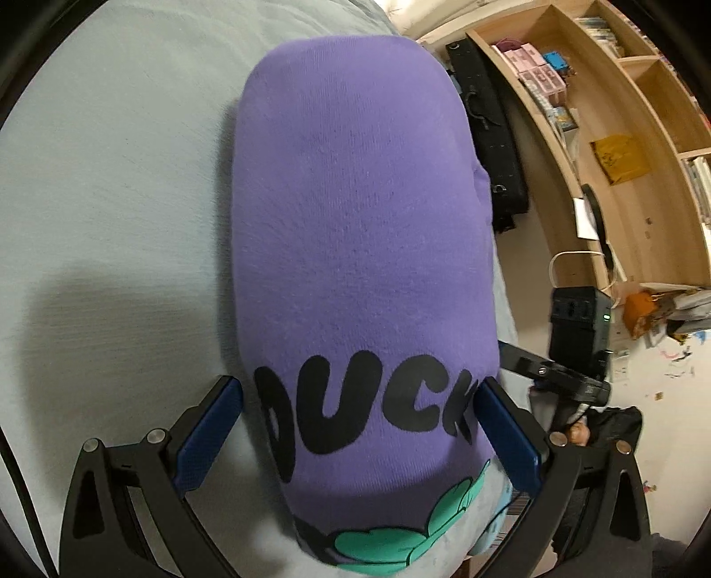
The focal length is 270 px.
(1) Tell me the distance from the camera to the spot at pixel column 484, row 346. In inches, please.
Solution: Approx. 3.9 inches
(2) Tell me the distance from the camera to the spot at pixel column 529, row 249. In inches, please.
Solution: Approx. 36.6 inches
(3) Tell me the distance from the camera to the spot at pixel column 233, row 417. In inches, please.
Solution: Approx. 3.9 inches
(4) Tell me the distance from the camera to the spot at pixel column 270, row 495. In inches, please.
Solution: Approx. 4.4 inches
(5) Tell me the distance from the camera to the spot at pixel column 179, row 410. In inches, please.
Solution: Approx. 3.6 inches
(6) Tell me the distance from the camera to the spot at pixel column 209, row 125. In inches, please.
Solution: Approx. 4.7 inches
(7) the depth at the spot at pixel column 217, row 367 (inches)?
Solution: Approx. 4.3 inches
